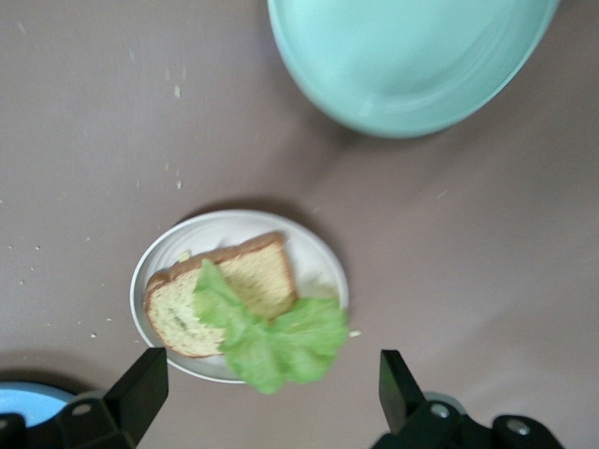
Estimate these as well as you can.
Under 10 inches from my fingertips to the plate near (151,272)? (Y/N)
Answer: Y
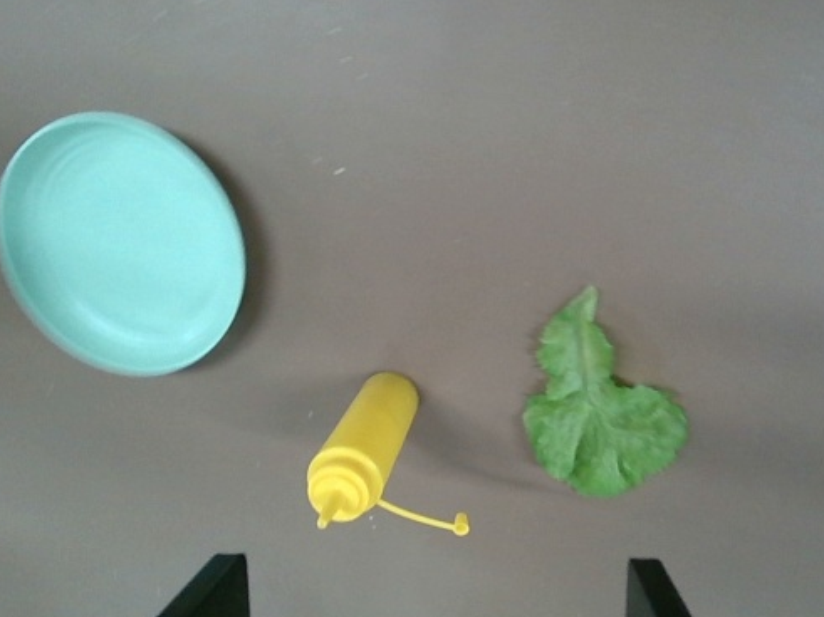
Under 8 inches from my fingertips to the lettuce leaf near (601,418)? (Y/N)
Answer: N
